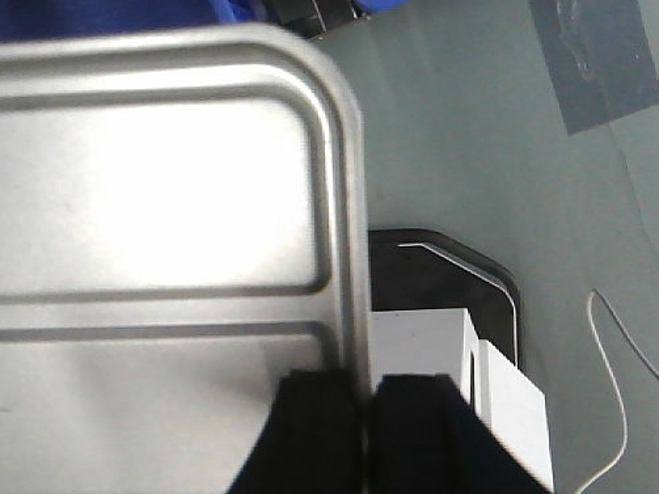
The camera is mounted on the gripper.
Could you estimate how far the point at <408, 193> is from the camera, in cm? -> It's about 98 centimeters away.
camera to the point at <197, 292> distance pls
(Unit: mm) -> Around 116 millimeters.
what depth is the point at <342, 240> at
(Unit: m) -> 0.11 meters from the camera.
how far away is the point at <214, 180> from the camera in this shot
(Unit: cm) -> 11 centimeters from the camera.
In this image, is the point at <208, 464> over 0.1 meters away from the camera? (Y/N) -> Y
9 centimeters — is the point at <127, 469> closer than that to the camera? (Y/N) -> N
